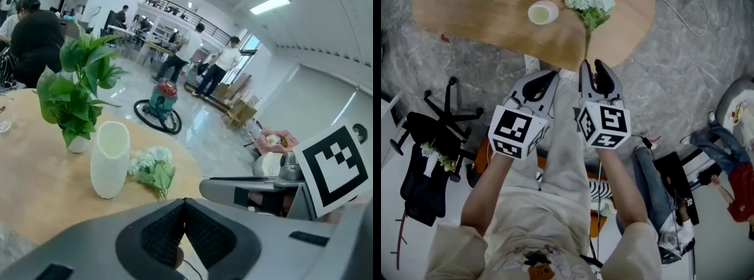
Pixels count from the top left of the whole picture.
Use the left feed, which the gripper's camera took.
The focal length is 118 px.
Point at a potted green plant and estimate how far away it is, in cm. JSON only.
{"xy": [79, 94], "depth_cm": 18.3}
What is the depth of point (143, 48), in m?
2.85
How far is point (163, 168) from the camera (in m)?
0.32
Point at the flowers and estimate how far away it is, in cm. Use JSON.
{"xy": [152, 167], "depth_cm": 31.4}
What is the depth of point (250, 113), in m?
2.72
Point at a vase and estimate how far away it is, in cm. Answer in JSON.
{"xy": [111, 159], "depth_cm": 16.1}
